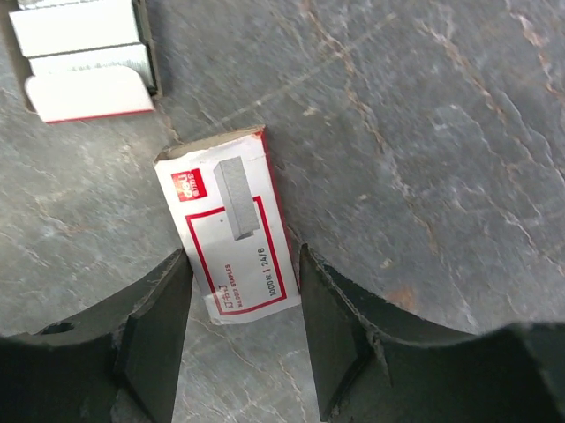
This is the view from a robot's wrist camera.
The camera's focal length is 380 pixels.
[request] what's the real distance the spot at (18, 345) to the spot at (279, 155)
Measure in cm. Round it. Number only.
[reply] 11
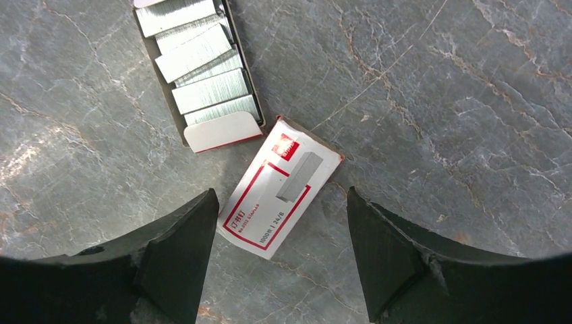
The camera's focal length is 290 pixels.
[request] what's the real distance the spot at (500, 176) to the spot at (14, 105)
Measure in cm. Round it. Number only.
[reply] 26
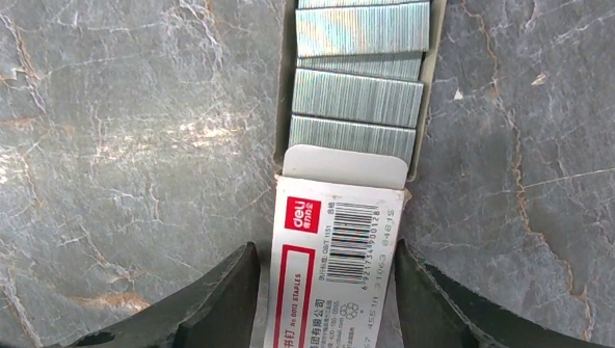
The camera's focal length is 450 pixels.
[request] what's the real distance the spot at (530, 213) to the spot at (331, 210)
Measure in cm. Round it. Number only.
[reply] 7
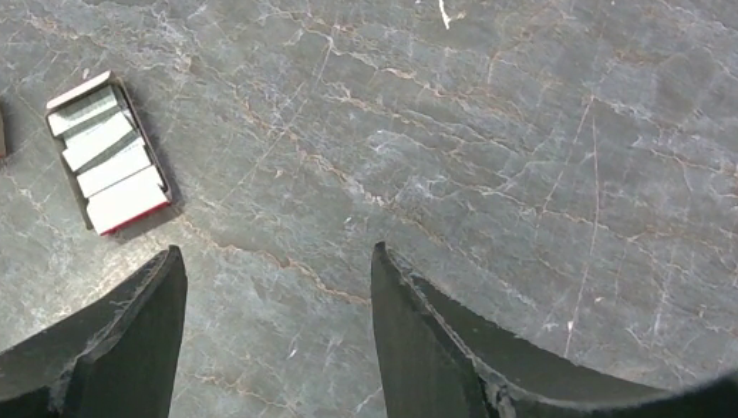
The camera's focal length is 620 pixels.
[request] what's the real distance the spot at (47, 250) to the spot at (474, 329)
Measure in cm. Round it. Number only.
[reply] 25
